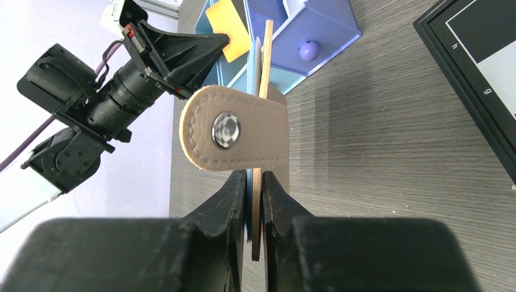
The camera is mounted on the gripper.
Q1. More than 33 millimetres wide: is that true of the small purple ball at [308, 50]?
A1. No

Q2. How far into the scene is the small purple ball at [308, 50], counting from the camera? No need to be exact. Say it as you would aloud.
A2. Two hundred forty-four millimetres

